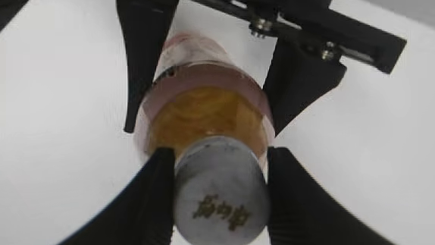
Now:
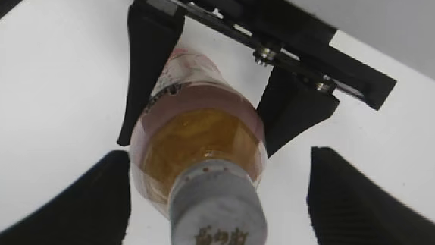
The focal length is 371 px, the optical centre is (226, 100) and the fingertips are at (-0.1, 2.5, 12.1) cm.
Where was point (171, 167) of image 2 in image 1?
[174, 146]
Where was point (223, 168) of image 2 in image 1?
[224, 143]
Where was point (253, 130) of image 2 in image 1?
[256, 105]
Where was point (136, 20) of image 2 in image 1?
[126, 5]
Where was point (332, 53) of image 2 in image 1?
[333, 17]
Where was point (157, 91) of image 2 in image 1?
[158, 76]
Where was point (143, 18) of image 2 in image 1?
[133, 3]
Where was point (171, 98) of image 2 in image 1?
[170, 79]
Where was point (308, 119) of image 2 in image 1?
[315, 90]
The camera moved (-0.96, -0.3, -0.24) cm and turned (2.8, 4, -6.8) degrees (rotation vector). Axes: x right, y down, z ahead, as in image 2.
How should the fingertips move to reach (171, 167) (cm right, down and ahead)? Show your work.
In image 1: (174, 146)
Lens distortion: small
Corrected for the turn = (174, 146) rotated by (-2.8, -4, 6.8) degrees = (141, 157)
Disparity in x = 141 - 171 = -30 px
Pixels from centre = 141 - 226 = -85 px
Depth = (focal length × move right - pixels from centre × move ahead) / disparity = (371 × (-0.96) - (-85) × (-0.24)) / (-30) = (-356.16 - 20.4) / (-30) = -376.56 / (-30) = 12.6 cm
Right of the camera = (x - centre x) × depth / focal length = (171 - 226) × 12.6 / 371 = -1.9 cm
Down from the camera = (y - centre y) × depth / focal length = (167 - 100) × 12.6 / 371 = 2.3 cm
From the fingertips = (right, down, depth) - fingertips = (-1.9, 2.3, 12.6) - (-0.1, 2.5, 12.1) = (-1.8, -0.2, 0.5) cm
Would the fingertips close on that exact spot? maybe
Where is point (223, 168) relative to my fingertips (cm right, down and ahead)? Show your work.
In image 1: (224, 143)
Lens distortion: small
Corrected for the turn = (224, 143) rotated by (-2.8, -4, 6.8) degrees = (192, 160)
Disparity in x = 192 - 223 = -31 px
Pixels from centre = 192 - 226 = -34 px
Depth = (focal length × move right - pixels from centre × move ahead) / disparity = (371 × (-0.96) - (-34) × (-0.24)) / (-31) = (-356.16 - 8.16) / (-31) = -364.32 / (-31) = 11.8 cm
Right of the camera = (x - centre x) × depth / focal length = (223 - 226) × 11.8 / 371 = -0.1 cm
Down from the camera = (y - centre y) × depth / focal length = (168 - 100) × 11.8 / 371 = 2.2 cm
From the fingertips = (right, down, depth) - fingertips = (-0.1, 2.2, 11.8) - (-0.1, 2.5, 12.1) = (0.0, -0.3, -0.3) cm
Would the fingertips close on that exact spot? yes
